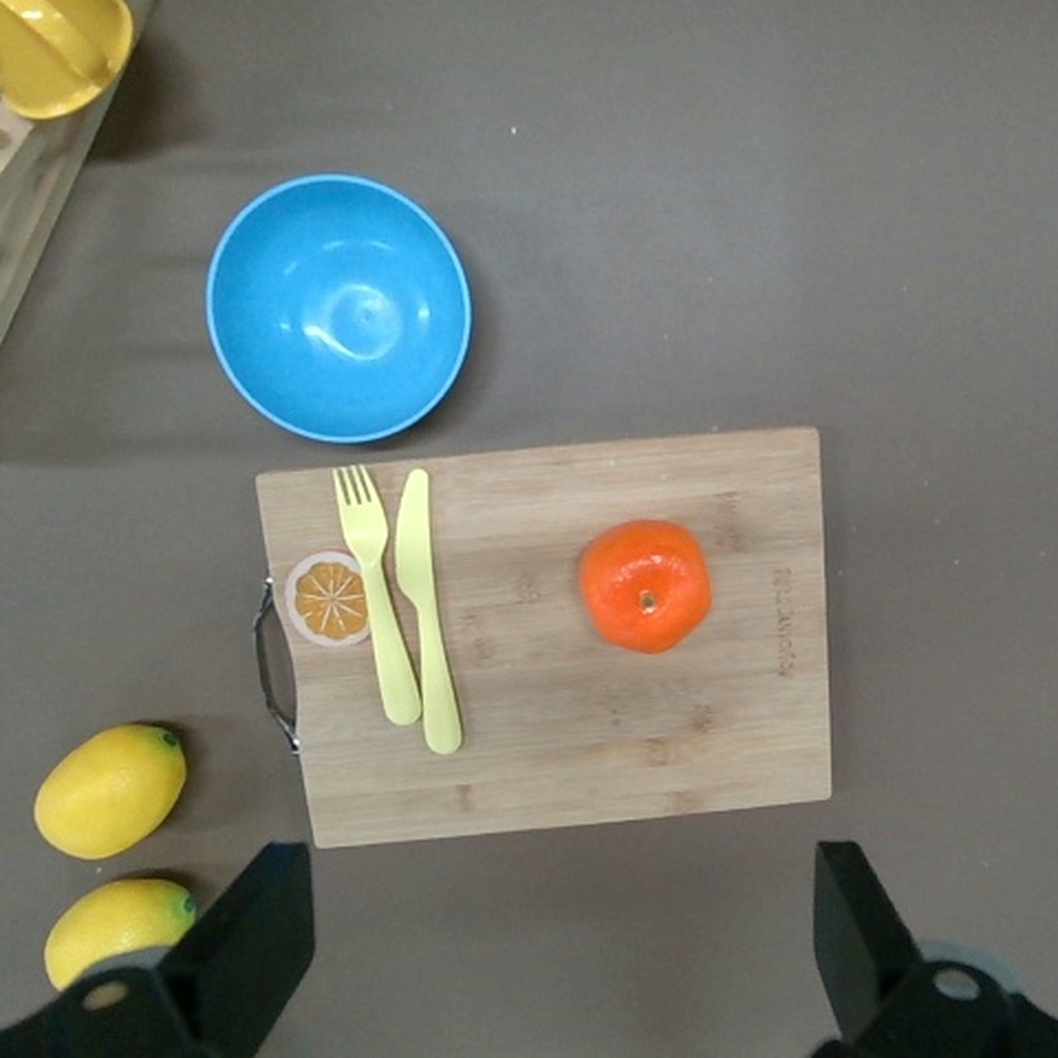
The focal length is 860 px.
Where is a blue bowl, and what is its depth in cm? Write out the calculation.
Position in the image: (336, 285)
Edge pixels: (339, 175), (339, 441)
Apparent span = 441 − 175 = 266 px
Real span ≈ 13.5 cm
Depth = focal length × real span / apparent span = 860 × 13.5 / 266 = 43.6 cm
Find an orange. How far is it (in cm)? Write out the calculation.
Position in the image: (644, 578)
Edge pixels: (580, 586), (710, 586)
Apparent span = 710 − 580 = 130 px
Real span ≈ 7.0 cm
Depth = focal length × real span / apparent span = 860 × 7.0 / 130 = 46.3 cm
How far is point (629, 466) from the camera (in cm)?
49.8
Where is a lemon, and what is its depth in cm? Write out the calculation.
Position in the image: (111, 792)
Edge pixels: (82, 744), (143, 835)
Apparent span = √((143 − 82)² + (835 − 744)²) = 110 px
Real span ≈ 6.3 cm
Depth = focal length × real span / apparent span = 860 × 6.3 / 110 = 49.3 cm
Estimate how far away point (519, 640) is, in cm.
51.4
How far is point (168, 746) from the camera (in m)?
0.503
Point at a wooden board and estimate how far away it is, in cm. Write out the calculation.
Position in the image: (585, 728)
Edge pixels: (293, 659), (825, 614)
Apparent span = √((825 − 293)² + (659 − 614)²) = 534 px
Real span ≈ 32.1 cm
Depth = focal length × real span / apparent span = 860 × 32.1 / 534 = 51.7 cm
